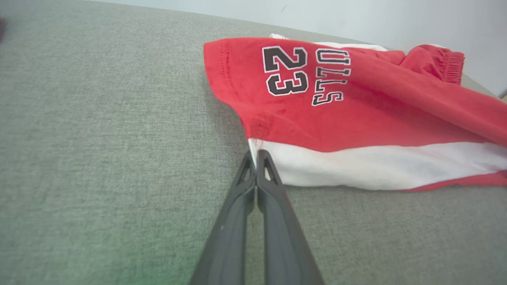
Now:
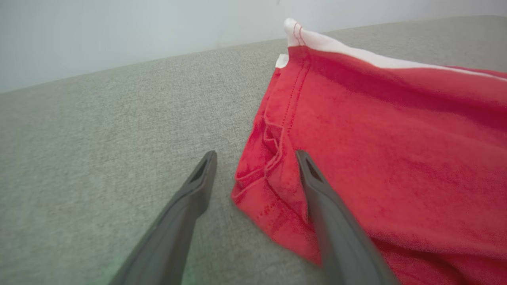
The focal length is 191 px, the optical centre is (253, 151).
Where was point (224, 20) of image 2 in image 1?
[239, 16]
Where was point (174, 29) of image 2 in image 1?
[203, 13]
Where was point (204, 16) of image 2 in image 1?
[226, 10]
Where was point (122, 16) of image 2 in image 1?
out of view
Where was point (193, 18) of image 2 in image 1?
[218, 9]
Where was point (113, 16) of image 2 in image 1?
out of view
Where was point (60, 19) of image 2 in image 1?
out of view
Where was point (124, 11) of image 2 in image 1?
out of view
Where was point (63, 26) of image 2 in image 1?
out of view
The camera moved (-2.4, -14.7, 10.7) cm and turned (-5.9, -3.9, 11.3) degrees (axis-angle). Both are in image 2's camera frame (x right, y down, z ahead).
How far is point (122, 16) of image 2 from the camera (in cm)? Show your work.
Match in image 1: out of view, so can't triangulate
Estimated depth ≈ 29.4 cm
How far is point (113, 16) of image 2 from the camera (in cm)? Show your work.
Match in image 1: out of view, so can't triangulate
Estimated depth ≈ 29.0 cm
